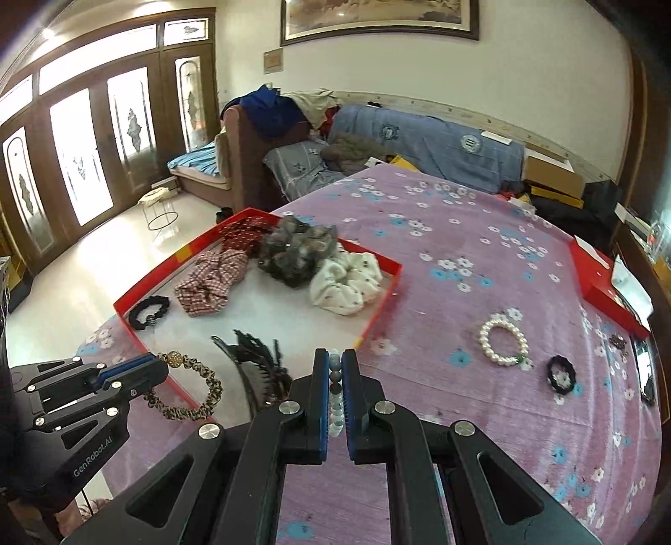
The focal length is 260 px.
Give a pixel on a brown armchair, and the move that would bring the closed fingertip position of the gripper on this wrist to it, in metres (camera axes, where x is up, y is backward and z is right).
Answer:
[251,154], offset (0.969, -1.421, -0.554)

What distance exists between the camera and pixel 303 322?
0.268m

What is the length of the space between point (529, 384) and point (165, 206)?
289.2 cm

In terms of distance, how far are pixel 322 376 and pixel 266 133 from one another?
72.22 inches

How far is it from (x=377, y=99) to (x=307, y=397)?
86.87 inches

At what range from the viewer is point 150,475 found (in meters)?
0.041

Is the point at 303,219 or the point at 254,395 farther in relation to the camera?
the point at 303,219

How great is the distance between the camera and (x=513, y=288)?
322 mm

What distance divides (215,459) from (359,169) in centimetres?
171.0

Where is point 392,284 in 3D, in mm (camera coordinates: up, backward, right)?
(6, -283, 68)

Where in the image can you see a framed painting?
(377,18)

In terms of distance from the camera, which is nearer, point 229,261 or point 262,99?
point 229,261

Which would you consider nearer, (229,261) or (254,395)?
(254,395)

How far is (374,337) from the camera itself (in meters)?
0.264

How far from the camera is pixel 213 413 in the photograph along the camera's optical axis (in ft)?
0.624

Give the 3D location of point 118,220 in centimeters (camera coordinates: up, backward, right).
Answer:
(81.3, -219.2, -251.0)

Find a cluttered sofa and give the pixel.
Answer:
[424,142]

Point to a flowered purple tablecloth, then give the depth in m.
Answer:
(482, 251), 0.390 m

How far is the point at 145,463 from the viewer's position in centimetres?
14.1

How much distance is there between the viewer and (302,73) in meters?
1.823

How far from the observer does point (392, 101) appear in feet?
5.122
